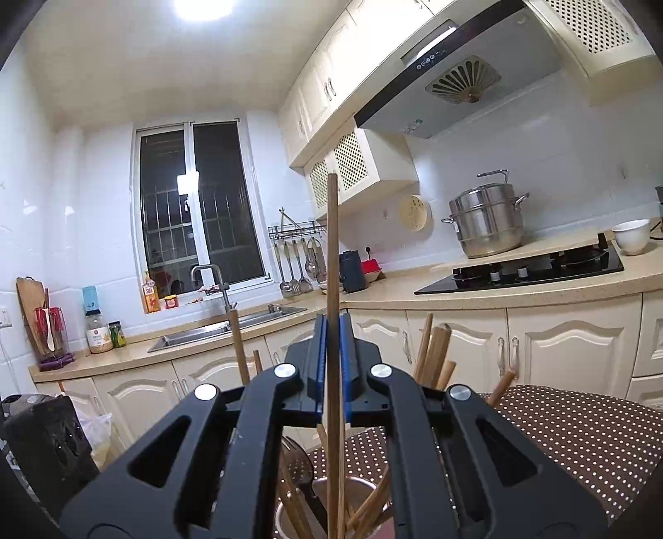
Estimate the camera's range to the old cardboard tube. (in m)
Not in this picture.

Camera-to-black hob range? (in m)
Approx. 0.59 m.

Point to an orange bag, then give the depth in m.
No orange bag visible.

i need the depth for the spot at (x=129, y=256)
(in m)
Approx. 1.23 m.

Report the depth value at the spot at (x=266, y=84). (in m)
Approx. 1.56 m.

